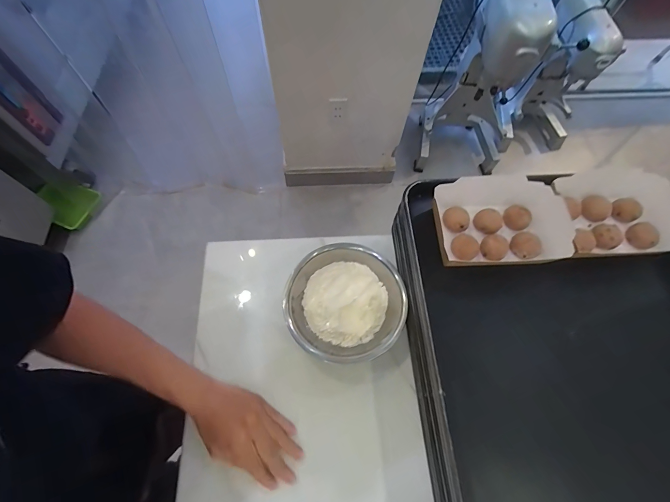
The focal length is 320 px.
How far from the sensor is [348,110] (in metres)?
1.292

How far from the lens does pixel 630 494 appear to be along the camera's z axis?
39.4cm

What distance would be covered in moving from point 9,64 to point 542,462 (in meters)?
2.029

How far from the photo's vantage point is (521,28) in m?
1.079

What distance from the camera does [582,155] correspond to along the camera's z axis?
2.062 meters

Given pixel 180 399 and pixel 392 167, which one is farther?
pixel 392 167

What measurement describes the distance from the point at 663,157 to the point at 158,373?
2815 millimetres

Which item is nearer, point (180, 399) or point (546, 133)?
point (180, 399)

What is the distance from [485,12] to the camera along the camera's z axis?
124.0cm

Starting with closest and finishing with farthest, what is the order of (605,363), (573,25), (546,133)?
(605,363)
(573,25)
(546,133)

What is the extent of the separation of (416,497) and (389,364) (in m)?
0.172

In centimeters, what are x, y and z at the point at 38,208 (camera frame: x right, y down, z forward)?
(-123.5, -17.8, 132.8)

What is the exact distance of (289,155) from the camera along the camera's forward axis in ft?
5.126

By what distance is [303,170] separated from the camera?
63.29 inches

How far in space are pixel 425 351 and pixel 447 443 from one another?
0.332ft

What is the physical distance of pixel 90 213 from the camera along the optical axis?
174.2 centimetres

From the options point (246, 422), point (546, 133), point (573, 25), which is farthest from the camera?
point (546, 133)

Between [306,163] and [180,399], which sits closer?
[180,399]

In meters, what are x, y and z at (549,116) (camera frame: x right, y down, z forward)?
(1.178, -0.739, 1.754)

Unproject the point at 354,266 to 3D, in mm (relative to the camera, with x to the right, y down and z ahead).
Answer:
(32, 26, 531)

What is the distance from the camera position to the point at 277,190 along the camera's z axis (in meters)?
1.720

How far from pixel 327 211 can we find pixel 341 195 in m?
0.130

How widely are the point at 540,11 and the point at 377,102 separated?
23.42 inches
